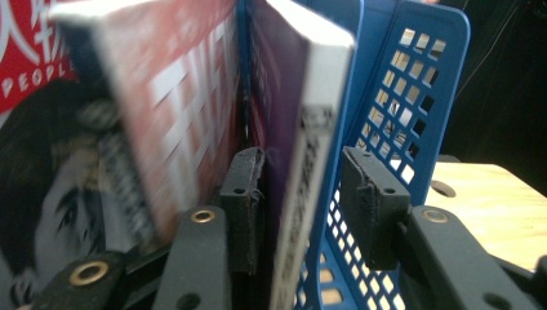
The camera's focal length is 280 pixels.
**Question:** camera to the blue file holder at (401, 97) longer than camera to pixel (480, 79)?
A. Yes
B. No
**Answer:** B. No

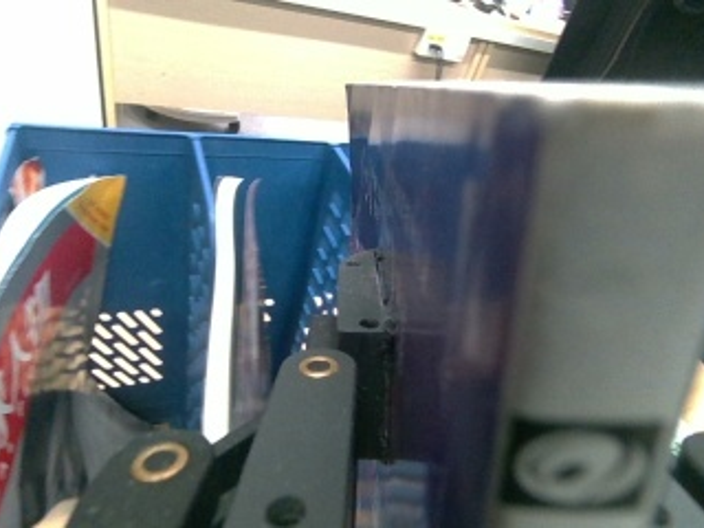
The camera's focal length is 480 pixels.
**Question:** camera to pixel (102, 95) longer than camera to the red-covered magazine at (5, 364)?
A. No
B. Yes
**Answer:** B. Yes

